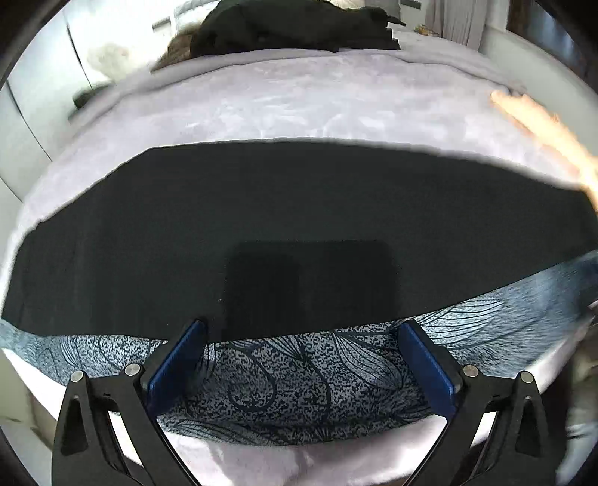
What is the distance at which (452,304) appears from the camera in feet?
0.428

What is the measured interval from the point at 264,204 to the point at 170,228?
0.075 m

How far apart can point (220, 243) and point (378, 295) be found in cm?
10.8

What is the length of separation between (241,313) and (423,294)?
11.6cm

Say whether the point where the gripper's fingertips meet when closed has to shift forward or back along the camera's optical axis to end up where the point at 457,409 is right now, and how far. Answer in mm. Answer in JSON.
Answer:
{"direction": "back", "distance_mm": 80}

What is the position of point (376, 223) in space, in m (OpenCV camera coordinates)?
(0.052, -0.021, 0.152)

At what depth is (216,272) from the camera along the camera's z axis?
0.466 ft

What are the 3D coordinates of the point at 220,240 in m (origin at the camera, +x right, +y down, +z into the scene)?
(-0.055, -0.008, 0.150)

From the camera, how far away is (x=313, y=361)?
0.125 meters

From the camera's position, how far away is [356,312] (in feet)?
0.434

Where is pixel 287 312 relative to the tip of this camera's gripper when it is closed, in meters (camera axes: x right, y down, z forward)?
(-0.008, 0.000, 0.003)

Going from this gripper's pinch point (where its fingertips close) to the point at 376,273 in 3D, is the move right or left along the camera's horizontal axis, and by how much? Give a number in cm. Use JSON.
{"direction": "right", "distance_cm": 4.8}

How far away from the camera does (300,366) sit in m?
0.124

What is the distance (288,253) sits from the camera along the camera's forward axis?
0.146 m

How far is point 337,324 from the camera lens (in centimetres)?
13.1

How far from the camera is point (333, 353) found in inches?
4.97

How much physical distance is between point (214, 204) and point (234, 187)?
0.065ft

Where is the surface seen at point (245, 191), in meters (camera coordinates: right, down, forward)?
(-0.041, -0.046, 0.163)

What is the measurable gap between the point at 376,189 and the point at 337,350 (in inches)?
4.56

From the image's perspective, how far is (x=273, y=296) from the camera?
13.6 centimetres

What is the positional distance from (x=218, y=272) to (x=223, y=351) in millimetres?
51

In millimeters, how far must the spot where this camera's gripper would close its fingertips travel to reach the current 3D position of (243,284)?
39
